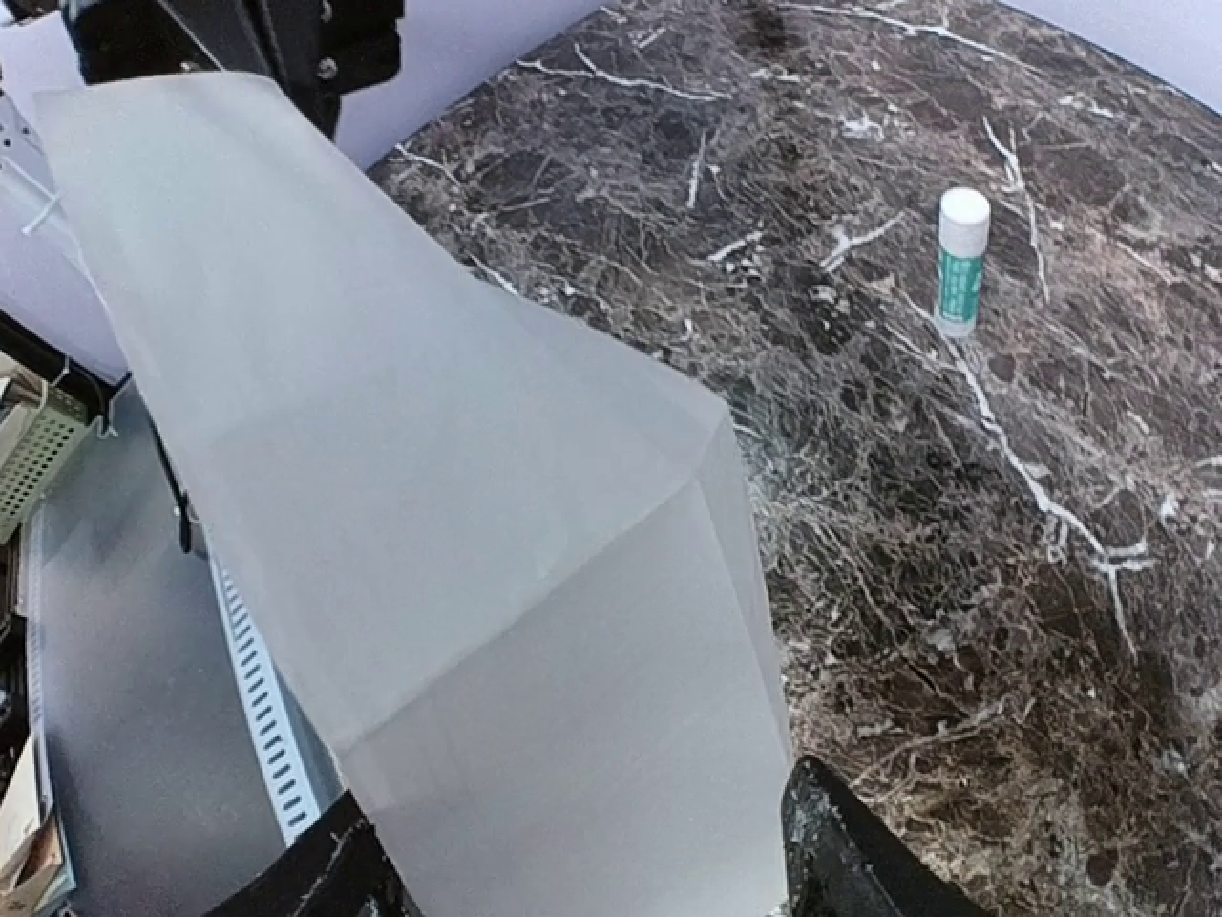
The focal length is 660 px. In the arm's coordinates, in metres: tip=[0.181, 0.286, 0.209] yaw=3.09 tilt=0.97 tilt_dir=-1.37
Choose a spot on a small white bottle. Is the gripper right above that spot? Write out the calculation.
Small white bottle: pixel (965, 211)
Where the gripper would land: (753, 776)
Offset right in the picture ≈ 0.131 m
Offset up in the picture ≈ 0.211 m
Picture right, in the arm's axes = (cos(yaw), sin(yaw)) = (cos(3.09), sin(3.09)) = (-0.999, 0.052)
Picture up, in the arm's axes = (-sin(yaw), cos(yaw)) = (-0.052, -0.999)
Move = offset right × picture right + offset up × picture up = 0.131 × (-0.999, 0.052) + 0.211 × (-0.052, -0.999) = (-0.142, -0.204) m
New position = tip + move = (0.181, 0.286) + (-0.142, -0.204) = (0.039, 0.082) m
Distance to move = √((-0.142)² + (-0.204)²) = 0.249 m
Lined up (within 0.02 m)? 0.249 ≥ 0.02, so no
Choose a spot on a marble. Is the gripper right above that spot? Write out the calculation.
Marble: pixel (707, 176)
Where the gripper would land: (753, 776)
Offset right in the picture ≈ 0.011 m (as if seen from straight overhead; perspective puts the point's pixel left of the landing spot)
Offset up in the picture ≈ 0.381 m
Picture right, in the arm's axes = (cos(yaw), sin(yaw)) = (cos(3.09), sin(3.09)) = (-0.999, 0.052)
Picture up, in the arm's axes = (-sin(yaw), cos(yaw)) = (-0.052, -0.999)
Move = offset right × picture right + offset up × picture up = 0.011 × (-0.999, 0.052) + 0.381 × (-0.052, -0.999) = (-0.031, -0.380) m
New position = tip + move = (0.181, 0.286) + (-0.031, -0.380) = (0.150, -0.094) m
Distance to move = √((-0.031)² + (-0.380)²) = 0.381 m
Lined up (within 0.02 m)? 0.381 ≥ 0.02, so no
